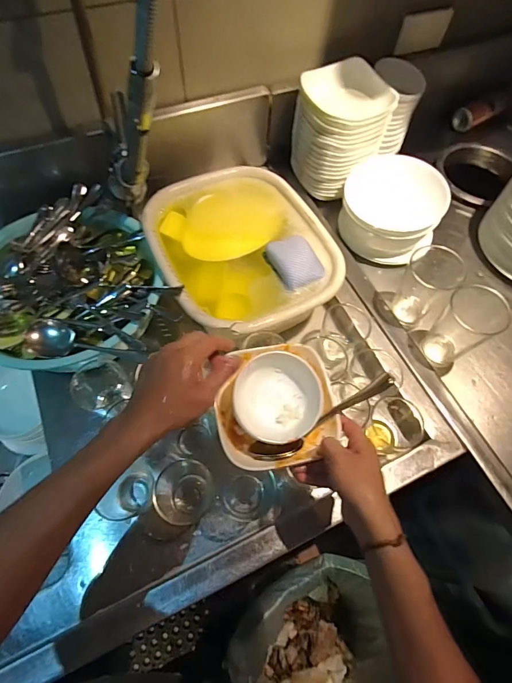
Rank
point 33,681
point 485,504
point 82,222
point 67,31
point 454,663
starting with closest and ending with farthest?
point 454,663 → point 33,681 → point 67,31 → point 82,222 → point 485,504

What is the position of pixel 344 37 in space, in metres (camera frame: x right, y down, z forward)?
(0.171, -0.588, 0.723)

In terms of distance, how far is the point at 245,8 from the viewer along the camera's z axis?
2.044 ft

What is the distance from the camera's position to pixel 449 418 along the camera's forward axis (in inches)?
23.23

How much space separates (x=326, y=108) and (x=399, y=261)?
337 mm

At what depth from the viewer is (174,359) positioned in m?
0.385

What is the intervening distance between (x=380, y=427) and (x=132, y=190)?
57.0 cm

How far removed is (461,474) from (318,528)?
23.21 inches

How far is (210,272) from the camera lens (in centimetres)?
67.8

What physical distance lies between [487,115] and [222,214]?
2.538 feet

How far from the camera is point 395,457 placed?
1.886 feet

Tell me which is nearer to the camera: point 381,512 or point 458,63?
point 381,512

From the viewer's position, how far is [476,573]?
95.1 cm

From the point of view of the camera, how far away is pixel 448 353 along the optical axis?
67.1cm

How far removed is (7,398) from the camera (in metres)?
0.875

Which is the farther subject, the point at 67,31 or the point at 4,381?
the point at 4,381

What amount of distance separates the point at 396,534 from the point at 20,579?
0.324 meters

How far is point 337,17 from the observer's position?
683mm

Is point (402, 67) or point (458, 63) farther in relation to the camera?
point (458, 63)

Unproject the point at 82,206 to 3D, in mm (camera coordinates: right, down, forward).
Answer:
(-322, -250, 694)

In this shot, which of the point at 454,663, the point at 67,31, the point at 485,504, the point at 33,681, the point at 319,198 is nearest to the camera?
the point at 454,663

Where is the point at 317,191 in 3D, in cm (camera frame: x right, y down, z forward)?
(13.0, -31.6, 78.9)

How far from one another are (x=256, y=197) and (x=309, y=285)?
0.219 metres
